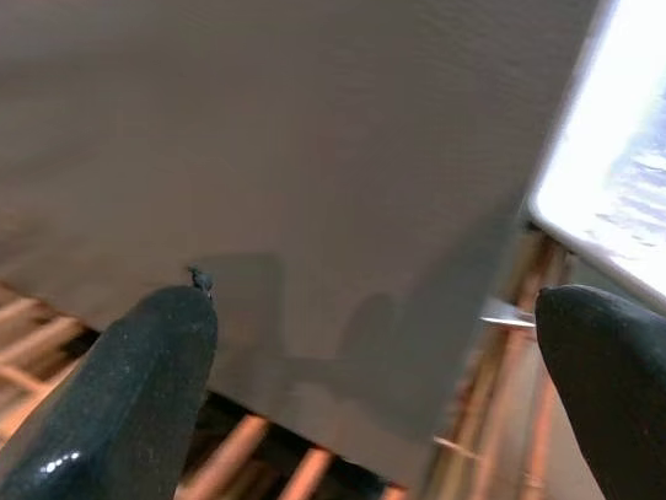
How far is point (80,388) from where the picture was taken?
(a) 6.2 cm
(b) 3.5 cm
(a) 6.2 cm

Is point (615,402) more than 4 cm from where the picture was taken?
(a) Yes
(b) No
(a) Yes

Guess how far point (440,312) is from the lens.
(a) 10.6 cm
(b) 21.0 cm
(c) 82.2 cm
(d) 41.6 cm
(b) 21.0 cm

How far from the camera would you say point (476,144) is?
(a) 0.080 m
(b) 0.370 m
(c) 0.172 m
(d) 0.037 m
(c) 0.172 m

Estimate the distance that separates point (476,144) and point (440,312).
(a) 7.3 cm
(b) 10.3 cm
(a) 7.3 cm

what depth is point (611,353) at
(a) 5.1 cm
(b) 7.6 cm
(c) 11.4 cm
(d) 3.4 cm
(b) 7.6 cm

